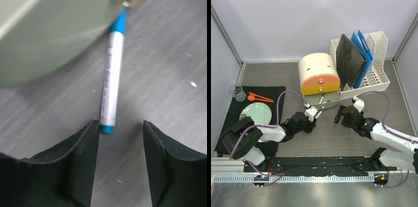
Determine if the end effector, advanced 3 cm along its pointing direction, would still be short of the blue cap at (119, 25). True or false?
true

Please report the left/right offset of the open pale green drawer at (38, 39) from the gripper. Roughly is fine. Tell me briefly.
Maybe 4 cm left.

